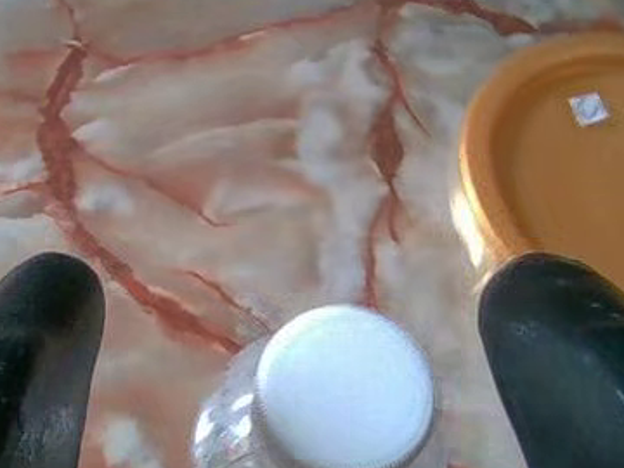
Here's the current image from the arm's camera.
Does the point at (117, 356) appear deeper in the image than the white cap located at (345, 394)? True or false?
true
